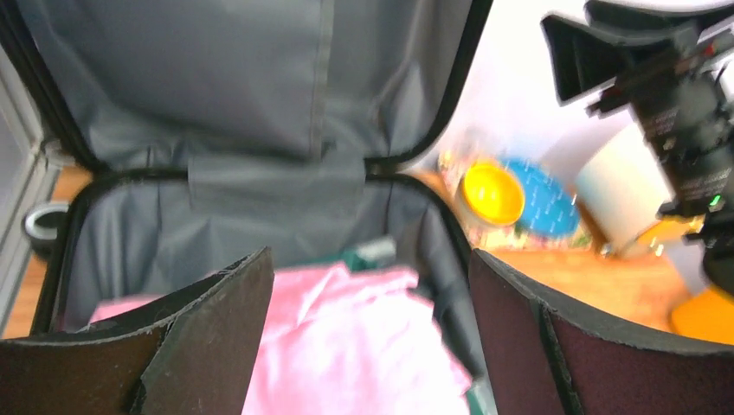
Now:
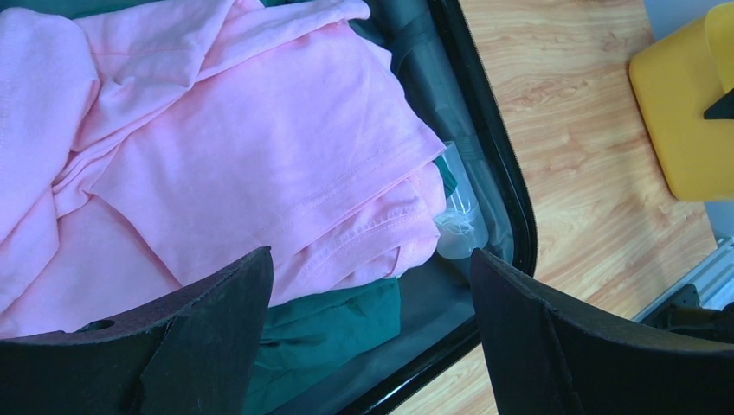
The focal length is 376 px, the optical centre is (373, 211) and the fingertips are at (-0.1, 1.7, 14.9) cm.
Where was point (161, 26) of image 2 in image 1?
[287, 286]
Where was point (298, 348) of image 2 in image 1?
out of view
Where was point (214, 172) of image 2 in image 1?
[300, 384]
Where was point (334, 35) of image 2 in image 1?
[392, 297]
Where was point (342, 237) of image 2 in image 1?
out of view
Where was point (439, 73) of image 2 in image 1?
[471, 323]
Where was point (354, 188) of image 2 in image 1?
[397, 409]
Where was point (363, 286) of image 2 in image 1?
out of view
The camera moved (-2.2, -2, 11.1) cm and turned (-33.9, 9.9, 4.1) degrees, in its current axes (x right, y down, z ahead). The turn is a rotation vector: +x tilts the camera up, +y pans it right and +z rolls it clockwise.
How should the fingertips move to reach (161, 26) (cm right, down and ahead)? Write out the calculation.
In image 1: (287, 286)
Lens distortion: too large to triangulate
Estimated depth: about 22.7 cm
Right of the camera: about -13.0 cm
Down from the camera: about -11.3 cm
From the fingertips = (right, down, depth) - fingertips = (-13.0, -11.3, 22.7) - (-0.1, 1.7, 14.9) = (-12.9, -13.0, 7.8) cm
Between the fingers? no
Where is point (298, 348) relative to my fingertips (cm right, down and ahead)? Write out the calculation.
In image 1: out of view, so can't triangulate
Estimated depth: about 24.4 cm
Right of the camera = (x - centre x) * depth / focal length = (298 - 373) * 24.4 / 376 = -4.9 cm
Down from the camera = (y - centre y) * depth / focal length = (348 - 211) * 24.4 / 376 = 8.9 cm
From the fingertips = (right, down, depth) - fingertips = (-4.9, 8.9, 24.4) - (-0.1, 1.7, 14.9) = (-4.8, 7.2, 9.5) cm
Between the fingers? no
